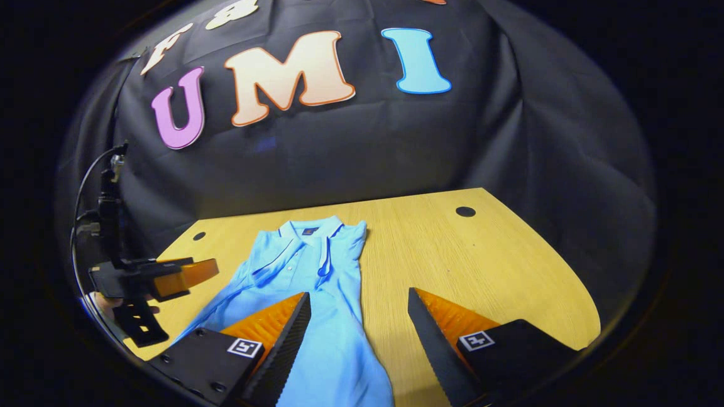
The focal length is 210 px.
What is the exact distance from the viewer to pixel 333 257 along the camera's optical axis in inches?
15.11

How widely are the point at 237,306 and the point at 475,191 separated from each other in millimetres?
726

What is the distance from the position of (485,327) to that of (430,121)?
1.865 feet

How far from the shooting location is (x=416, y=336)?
0.685 feet

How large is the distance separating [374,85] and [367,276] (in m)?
0.52

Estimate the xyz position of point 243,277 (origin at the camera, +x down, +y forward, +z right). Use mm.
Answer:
(169, 329, -239)

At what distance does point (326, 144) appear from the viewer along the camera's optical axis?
521 mm

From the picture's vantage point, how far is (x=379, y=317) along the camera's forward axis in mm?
249

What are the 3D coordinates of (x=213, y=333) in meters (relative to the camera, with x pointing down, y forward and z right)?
(0.072, 0.056, -0.073)

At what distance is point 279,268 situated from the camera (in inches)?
14.19

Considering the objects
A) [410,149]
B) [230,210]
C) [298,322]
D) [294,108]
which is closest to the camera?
[298,322]

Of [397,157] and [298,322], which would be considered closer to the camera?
[298,322]

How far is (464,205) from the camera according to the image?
51.6cm

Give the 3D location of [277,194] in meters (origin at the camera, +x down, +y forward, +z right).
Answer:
(-0.034, 0.590, -0.265)

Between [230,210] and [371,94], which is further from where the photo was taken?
[230,210]

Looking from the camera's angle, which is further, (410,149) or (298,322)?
(410,149)

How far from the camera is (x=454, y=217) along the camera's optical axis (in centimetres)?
47.0

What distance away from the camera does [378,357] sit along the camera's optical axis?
18.5 centimetres

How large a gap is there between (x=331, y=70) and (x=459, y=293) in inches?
24.82

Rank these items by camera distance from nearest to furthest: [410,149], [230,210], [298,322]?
[298,322] → [410,149] → [230,210]

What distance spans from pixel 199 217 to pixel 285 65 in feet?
2.18

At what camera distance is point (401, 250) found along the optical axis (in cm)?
38.7

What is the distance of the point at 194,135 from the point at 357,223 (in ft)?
1.96
